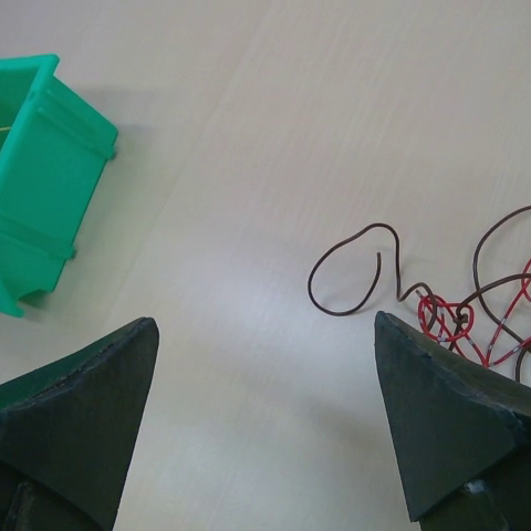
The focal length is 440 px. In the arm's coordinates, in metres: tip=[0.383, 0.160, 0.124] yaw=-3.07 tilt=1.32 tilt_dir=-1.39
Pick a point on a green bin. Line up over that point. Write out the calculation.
Green bin: pixel (3, 246)
Going straight down, the gripper lands at: (341, 374)
Gap right in the image ≈ -0.200 m
Gap up in the image ≈ 0.087 m
Image right, in the arm's axes = (cos(yaw), sin(yaw)) = (cos(-3.07), sin(-3.07)) = (-0.997, -0.072)
Image up, in the arm's axes = (-sin(yaw), cos(yaw)) = (0.072, -0.997)
Move = gap right × image right + gap up × image up = -0.200 × (-0.997, -0.072) + 0.087 × (0.072, -0.997) = (0.206, -0.072) m
Goal = tip + move = (0.383, 0.160) + (0.206, -0.072) = (0.589, 0.088) m
Distance to move = √(0.206² + (-0.072)²) = 0.218 m
Lined up to begin with (within 0.02 m)? 0.218 ≥ 0.02, so no
